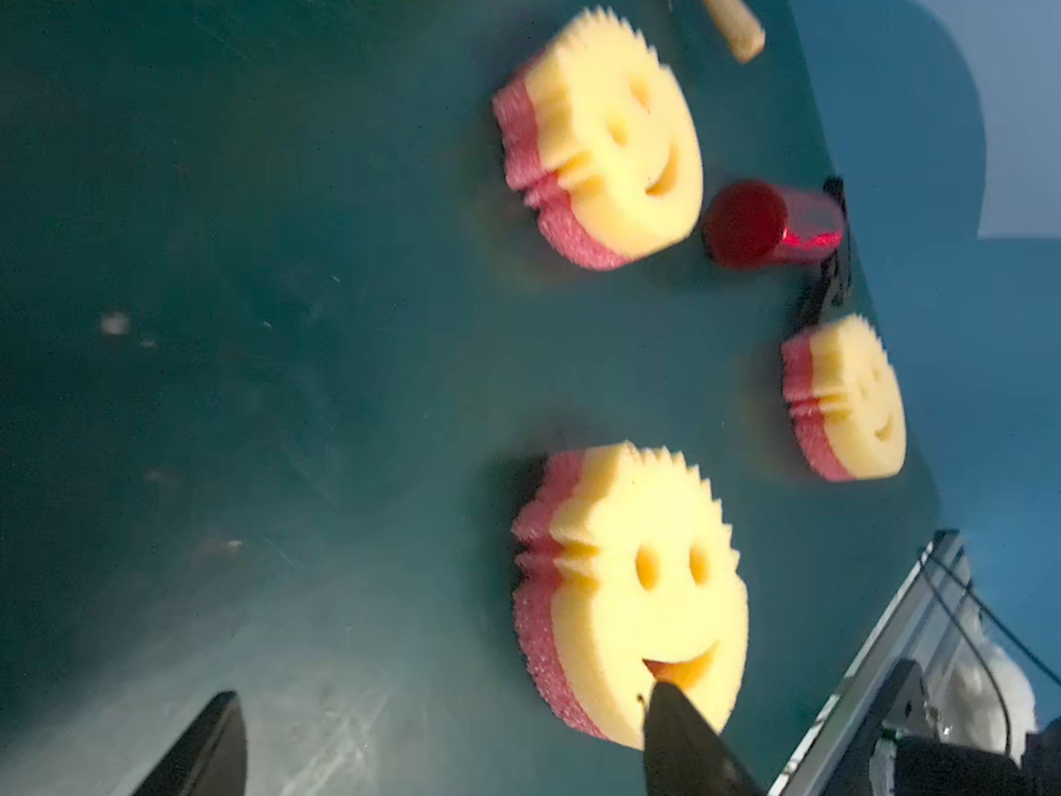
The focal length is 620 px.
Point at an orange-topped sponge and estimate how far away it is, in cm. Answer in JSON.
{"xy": [591, 112], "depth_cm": 25.2}
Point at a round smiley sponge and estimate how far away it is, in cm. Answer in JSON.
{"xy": [629, 600], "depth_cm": 21.3}
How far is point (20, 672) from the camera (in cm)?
13.6
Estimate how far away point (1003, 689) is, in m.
0.474
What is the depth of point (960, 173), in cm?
55.2
